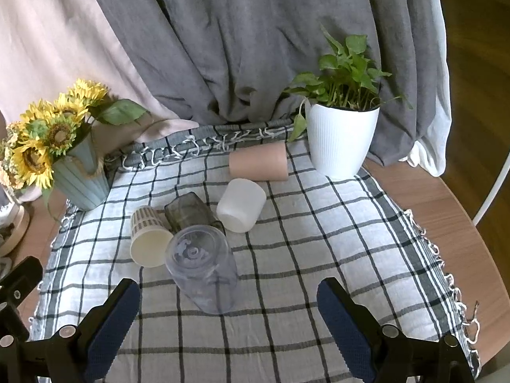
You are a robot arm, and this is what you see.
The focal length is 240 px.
Told to pick the object farther left in the photo, which should the robot choose: the potted plant at (x=342, y=118) or the paper cup at (x=150, y=238)? The paper cup
Trimming the image from the bottom edge upward, which of the white cup at (x=239, y=209) or the potted plant at (x=342, y=118) stays visible longer? The potted plant
Seen from the camera, does reaching the paper cup at (x=150, y=238) from its left put the hand between the white cup at (x=239, y=209) and the paper cup at (x=150, y=238)? No
Going sideways from the left border of the picture to the white cup at (x=239, y=209), would the path cross the potted plant at (x=342, y=118)'s horizontal position? No
